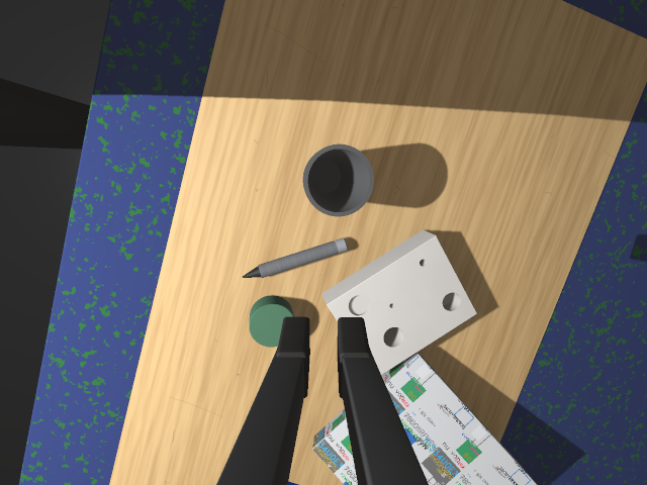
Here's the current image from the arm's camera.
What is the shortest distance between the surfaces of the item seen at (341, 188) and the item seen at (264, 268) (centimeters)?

3.9 centimeters.

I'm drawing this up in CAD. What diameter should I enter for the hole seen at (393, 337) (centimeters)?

2.0 centimeters.

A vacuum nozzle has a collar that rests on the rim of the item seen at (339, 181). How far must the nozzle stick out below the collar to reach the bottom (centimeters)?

6.6 centimeters.

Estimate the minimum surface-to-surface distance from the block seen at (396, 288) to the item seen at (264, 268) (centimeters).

2.5 centimeters.

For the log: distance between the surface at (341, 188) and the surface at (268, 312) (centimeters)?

12.7 centimeters.

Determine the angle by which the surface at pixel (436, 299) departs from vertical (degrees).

90°.

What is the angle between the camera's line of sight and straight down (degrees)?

15°.

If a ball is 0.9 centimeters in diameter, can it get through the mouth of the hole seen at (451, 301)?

Yes.

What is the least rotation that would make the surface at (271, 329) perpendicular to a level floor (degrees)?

90°.

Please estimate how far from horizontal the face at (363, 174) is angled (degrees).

84°.

